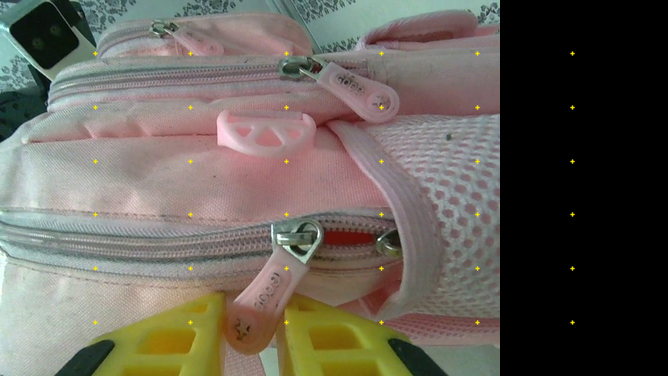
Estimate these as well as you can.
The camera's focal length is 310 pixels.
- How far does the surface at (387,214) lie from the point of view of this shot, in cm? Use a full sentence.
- The estimated depth of the surface at (387,214) from the camera is 8.6 cm.
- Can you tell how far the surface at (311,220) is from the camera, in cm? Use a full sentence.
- The range from the camera to the surface at (311,220) is 8.5 cm.
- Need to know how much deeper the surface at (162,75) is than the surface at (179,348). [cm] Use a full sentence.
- Relative to the camera, the surface at (162,75) is deeper than the surface at (179,348) by 5.2 cm.
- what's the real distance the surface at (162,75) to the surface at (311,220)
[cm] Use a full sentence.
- Between the surface at (162,75) and the surface at (311,220), the distance is 8.5 cm.
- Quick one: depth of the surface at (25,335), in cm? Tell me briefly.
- The surface at (25,335) is at a depth of 10.4 cm.
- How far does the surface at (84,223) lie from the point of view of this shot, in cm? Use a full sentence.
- The distance between the lens and the surface at (84,223) is 10.9 cm.
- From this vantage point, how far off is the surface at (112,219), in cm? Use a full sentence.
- The range from the camera to the surface at (112,219) is 10.7 cm.
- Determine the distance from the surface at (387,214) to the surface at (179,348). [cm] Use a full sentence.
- distance from the surface at (387,214) to the surface at (179,348) is roughly 6.5 cm
